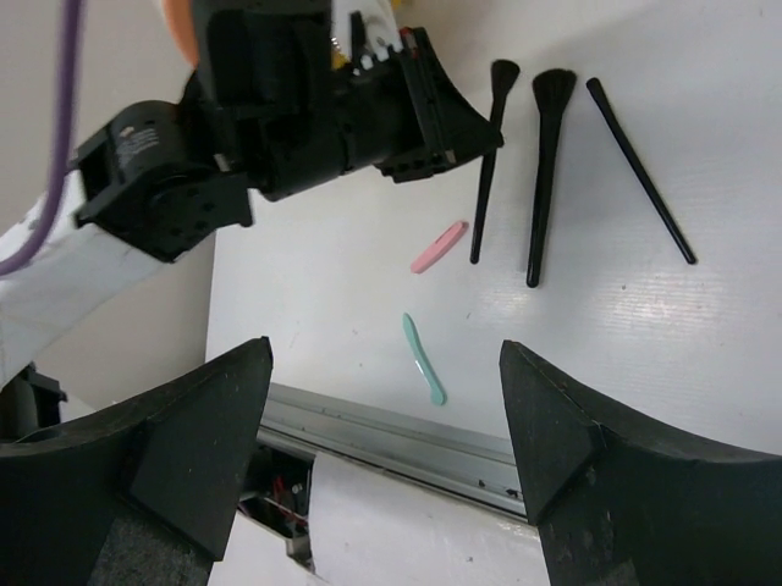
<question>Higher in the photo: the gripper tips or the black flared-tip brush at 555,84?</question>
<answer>the black flared-tip brush at 555,84</answer>
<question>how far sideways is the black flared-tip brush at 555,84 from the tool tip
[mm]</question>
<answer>right 137 millimeters</answer>
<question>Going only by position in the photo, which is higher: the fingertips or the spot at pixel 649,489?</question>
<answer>the fingertips</answer>
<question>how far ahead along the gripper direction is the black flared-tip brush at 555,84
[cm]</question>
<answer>roughly 32.2 centimeters</answer>
